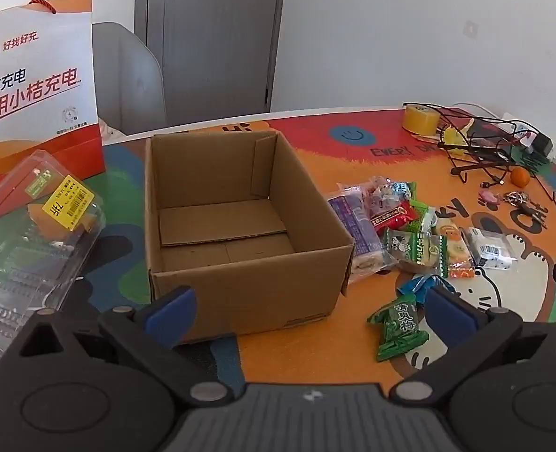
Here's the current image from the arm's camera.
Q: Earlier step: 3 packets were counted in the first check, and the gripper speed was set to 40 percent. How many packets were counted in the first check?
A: 3 packets were counted in the first check.
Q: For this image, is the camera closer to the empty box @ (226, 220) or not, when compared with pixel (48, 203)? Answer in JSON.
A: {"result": false}
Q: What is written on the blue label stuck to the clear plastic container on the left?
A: The label on the clear plastic container is yellow, not blue.
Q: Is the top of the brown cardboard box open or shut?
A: Open
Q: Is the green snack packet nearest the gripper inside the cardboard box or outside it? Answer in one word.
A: Outside
